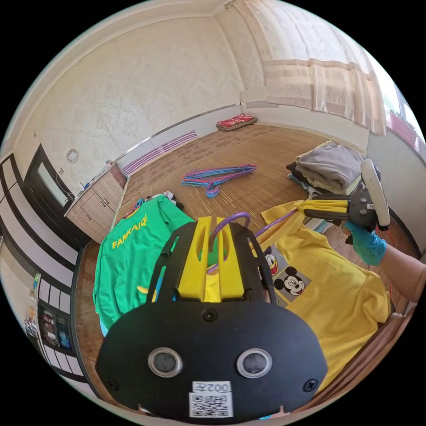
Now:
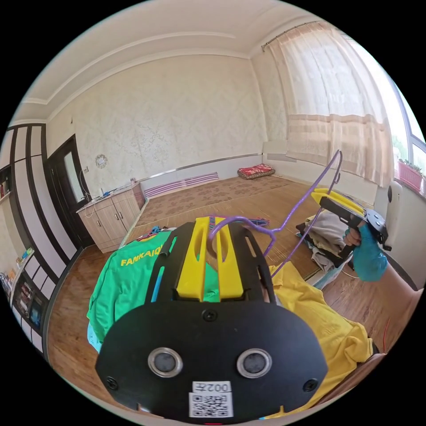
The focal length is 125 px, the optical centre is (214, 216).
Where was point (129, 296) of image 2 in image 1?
[124, 277]
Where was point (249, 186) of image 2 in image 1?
[230, 137]
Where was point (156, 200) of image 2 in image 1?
[137, 174]
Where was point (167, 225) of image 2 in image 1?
[150, 194]
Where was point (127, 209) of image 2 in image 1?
[110, 192]
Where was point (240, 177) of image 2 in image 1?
[220, 131]
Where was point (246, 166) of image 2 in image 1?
[225, 118]
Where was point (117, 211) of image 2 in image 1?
[102, 198]
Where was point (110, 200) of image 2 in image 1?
[92, 190]
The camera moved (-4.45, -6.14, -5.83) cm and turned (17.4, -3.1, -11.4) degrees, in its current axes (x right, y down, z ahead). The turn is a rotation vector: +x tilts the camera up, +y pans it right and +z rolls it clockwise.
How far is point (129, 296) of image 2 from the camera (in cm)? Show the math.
Match in image 1: (124, 277)
Lens distortion: too large to triangulate
Estimated depth ~ 42.1 cm
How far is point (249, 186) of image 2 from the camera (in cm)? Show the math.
Match in image 1: (230, 137)
Lens distortion: too large to triangulate
Estimated depth ~ 174.7 cm
